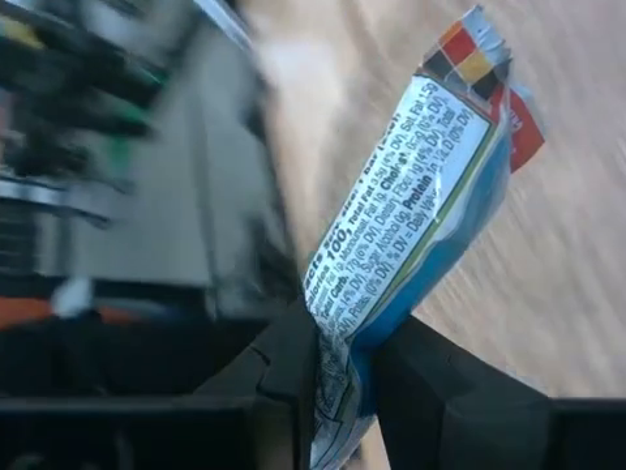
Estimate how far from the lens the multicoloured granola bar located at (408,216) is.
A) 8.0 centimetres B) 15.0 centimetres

A

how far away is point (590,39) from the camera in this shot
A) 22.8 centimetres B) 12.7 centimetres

A

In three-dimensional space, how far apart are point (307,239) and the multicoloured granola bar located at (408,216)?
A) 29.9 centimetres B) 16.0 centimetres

A

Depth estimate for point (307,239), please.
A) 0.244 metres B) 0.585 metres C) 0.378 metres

C

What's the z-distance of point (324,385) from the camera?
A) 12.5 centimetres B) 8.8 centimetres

B

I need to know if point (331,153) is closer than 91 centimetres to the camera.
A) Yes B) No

A

